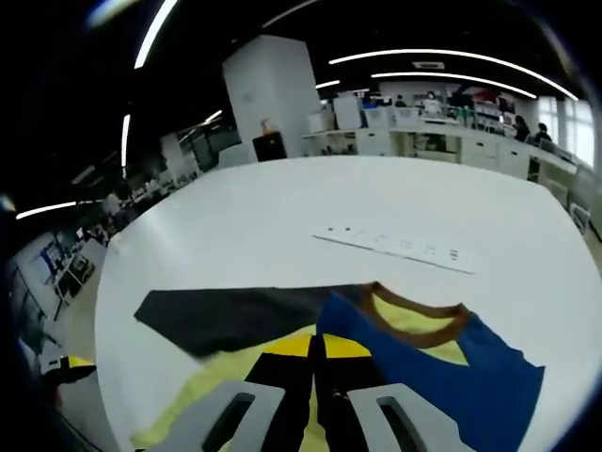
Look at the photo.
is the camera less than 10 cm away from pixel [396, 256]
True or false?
False
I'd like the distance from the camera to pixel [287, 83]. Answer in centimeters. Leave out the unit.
222.6
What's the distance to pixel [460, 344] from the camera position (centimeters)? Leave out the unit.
14.8
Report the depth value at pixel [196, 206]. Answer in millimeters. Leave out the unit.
767
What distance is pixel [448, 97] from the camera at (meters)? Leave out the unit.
2.891
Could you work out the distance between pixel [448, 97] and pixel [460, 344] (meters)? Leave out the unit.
5.341
